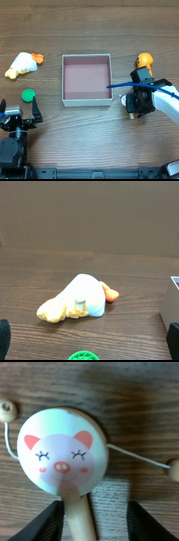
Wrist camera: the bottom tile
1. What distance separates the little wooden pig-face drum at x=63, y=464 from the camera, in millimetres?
Approximately 84 mm.
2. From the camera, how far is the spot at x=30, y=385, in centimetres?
8.4 cm, roughly.
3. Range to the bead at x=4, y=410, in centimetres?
Close to 8.6 cm.
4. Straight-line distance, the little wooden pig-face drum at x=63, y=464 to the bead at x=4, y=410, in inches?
Estimated: 1.7 in.
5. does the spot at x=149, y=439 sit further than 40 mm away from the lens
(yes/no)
yes
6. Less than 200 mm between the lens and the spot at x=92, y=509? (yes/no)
yes
